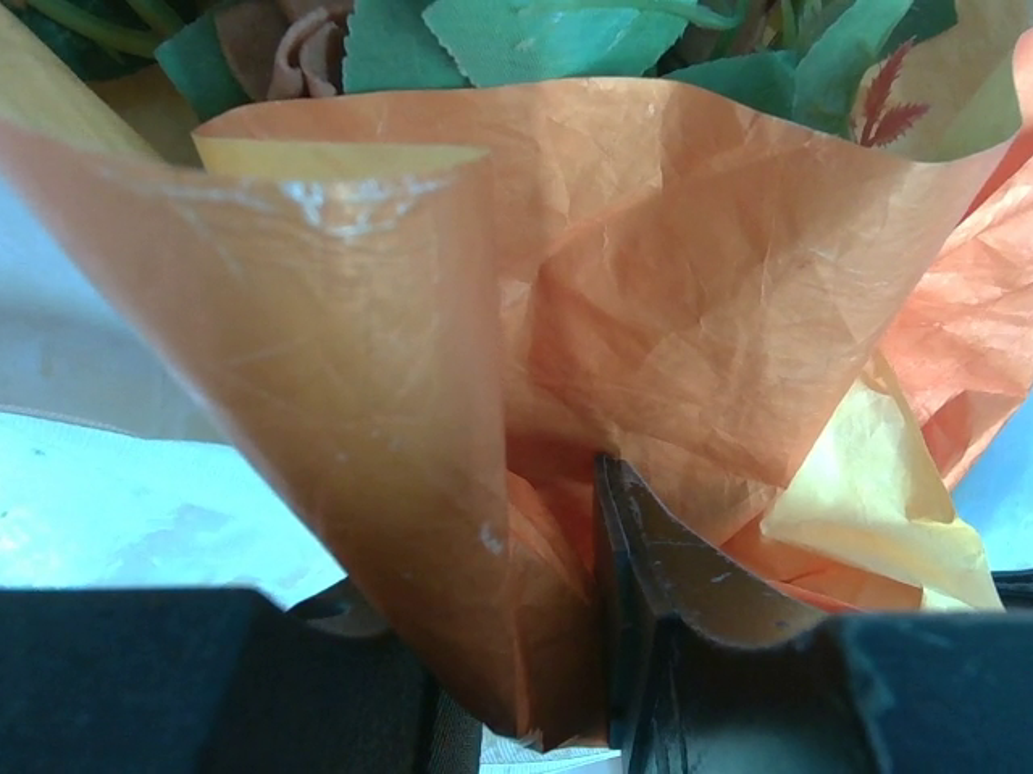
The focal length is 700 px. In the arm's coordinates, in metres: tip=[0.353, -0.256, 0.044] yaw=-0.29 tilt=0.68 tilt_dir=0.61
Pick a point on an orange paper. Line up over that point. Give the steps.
Orange paper: pixel (539, 274)
Where the gripper would land: (553, 477)
Offset right in the picture ≈ -0.012 m
Offset up in the picture ≈ 0.048 m
Picture right, in the arm's axes = (cos(yaw), sin(yaw)) = (cos(-0.29), sin(-0.29)) = (0.958, -0.286)
Picture up, in the arm's axes = (-sin(yaw), cos(yaw)) = (0.286, 0.958)
Move = offset right · picture right + offset up · picture up = -0.012 · (0.958, -0.286) + 0.048 · (0.286, 0.958) = (0.002, 0.049) m
Goal = tip + move = (0.353, -0.256) + (0.002, 0.049) = (0.355, -0.207) m
Distance to move = √(0.002² + 0.049²) = 0.049 m
Already lined up (within 0.02 m)? 0.049 ≥ 0.02, so no
